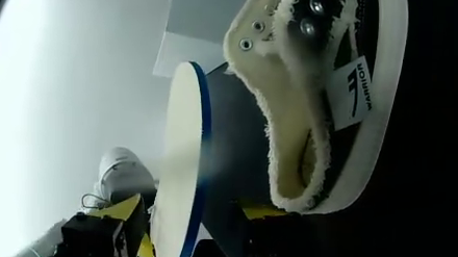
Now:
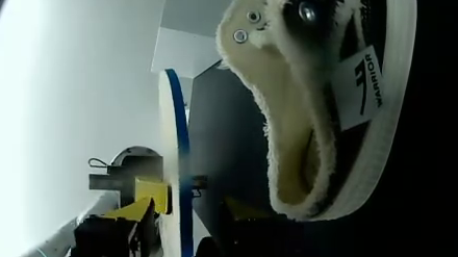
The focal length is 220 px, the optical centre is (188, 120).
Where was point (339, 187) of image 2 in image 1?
[334, 181]
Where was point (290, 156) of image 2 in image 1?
[289, 155]
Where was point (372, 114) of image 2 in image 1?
[362, 117]
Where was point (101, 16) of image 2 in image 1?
[103, 18]
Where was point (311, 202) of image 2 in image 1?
[309, 195]
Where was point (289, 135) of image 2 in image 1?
[289, 136]
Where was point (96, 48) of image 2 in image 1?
[97, 50]
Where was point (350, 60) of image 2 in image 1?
[343, 69]
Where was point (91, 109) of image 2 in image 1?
[91, 111]
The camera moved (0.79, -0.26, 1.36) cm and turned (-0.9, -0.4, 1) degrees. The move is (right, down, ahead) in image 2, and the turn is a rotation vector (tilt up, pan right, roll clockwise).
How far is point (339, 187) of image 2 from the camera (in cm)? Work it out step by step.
In image 1: (334, 181)
Lens distortion: too large to triangulate
Depth ≈ 9.5 cm
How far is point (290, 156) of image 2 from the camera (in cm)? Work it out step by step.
In image 1: (289, 155)
Lens distortion: too large to triangulate
Depth ≈ 15.2 cm
